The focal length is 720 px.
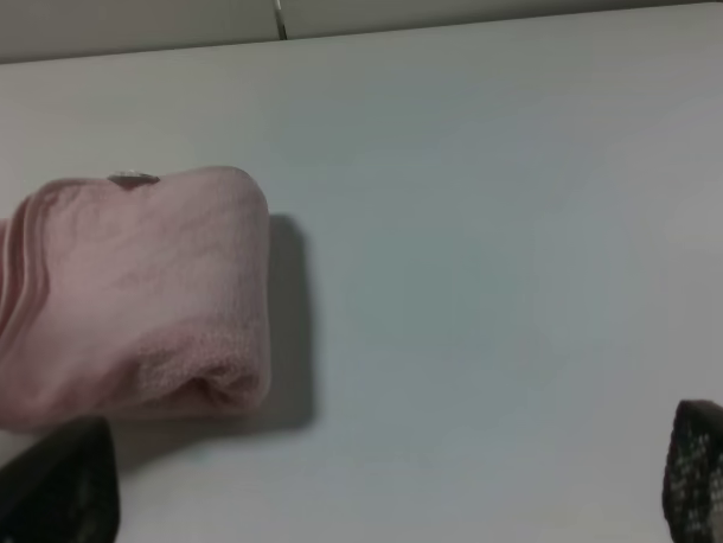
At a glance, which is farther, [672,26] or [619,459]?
[672,26]

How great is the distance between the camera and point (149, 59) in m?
0.656

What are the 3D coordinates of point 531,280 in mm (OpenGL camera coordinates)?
(109, -6, -461)

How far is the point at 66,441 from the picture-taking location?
109mm

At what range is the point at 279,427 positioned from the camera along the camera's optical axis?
40.9cm

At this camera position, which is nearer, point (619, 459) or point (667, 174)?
point (619, 459)

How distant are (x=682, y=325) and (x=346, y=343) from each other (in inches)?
7.87

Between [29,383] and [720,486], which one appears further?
[29,383]

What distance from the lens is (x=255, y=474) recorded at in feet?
1.286

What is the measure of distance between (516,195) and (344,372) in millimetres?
186

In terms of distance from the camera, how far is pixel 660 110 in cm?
55.8

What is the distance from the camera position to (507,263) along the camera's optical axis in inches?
18.57

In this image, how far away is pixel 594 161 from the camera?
0.527m

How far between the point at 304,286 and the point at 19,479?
0.375 metres

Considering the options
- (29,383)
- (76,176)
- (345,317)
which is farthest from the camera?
(76,176)

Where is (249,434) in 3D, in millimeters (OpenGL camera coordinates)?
(-63, -92, -408)

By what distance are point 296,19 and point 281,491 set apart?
436 mm

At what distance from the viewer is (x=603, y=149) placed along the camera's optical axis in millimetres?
534

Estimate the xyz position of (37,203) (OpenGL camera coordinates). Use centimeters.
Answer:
(-20.2, 4.3, -45.7)

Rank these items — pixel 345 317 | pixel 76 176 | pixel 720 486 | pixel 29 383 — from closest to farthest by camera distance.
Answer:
pixel 720 486 → pixel 29 383 → pixel 345 317 → pixel 76 176

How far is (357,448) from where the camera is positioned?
1.300ft

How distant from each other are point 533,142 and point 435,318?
18.0 cm

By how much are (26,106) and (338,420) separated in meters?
0.413
